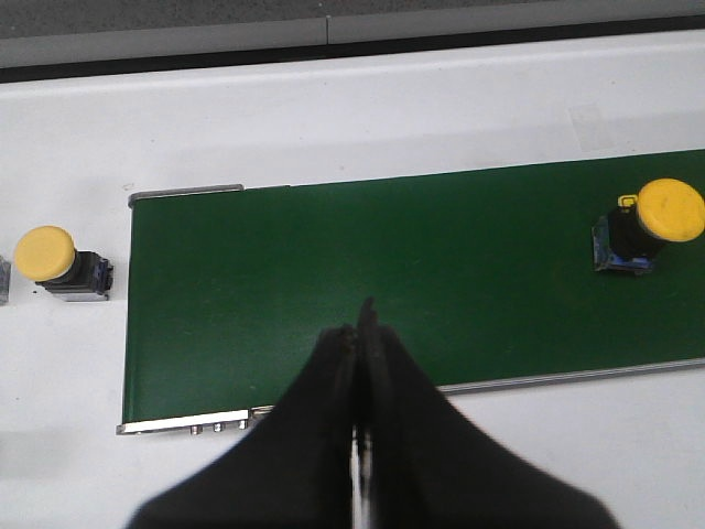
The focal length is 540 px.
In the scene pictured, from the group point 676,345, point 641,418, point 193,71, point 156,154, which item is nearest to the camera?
point 676,345

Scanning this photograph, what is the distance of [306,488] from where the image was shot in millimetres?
59

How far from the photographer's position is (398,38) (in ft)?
1.695

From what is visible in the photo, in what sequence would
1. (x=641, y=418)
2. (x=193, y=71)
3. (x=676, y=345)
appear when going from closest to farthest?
(x=676, y=345), (x=641, y=418), (x=193, y=71)

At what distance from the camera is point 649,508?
37.4 centimetres

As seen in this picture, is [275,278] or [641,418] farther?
[641,418]

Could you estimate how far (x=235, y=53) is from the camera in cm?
50.7

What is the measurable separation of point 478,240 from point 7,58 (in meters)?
0.433

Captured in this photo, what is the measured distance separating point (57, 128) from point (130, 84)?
0.239ft

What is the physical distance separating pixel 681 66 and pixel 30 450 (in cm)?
63.4

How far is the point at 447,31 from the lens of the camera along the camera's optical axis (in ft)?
1.671

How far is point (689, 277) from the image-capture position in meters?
0.364

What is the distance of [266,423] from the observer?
0.252ft

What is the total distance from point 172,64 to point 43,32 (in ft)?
0.341

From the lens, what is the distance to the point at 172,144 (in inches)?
18.48

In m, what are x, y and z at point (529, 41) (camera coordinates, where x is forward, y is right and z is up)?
(0.523, 0.169, 0.191)

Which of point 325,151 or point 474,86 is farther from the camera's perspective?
point 474,86

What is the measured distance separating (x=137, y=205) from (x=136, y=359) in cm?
10.6

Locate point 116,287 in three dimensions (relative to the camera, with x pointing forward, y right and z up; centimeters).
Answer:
(42.2, -18.4, -3.6)

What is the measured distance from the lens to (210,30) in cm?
46.3

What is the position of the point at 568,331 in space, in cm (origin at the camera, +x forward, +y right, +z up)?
(34.9, 13.8, -5.8)

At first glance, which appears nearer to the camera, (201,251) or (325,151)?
(201,251)

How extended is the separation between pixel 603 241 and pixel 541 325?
0.069 m
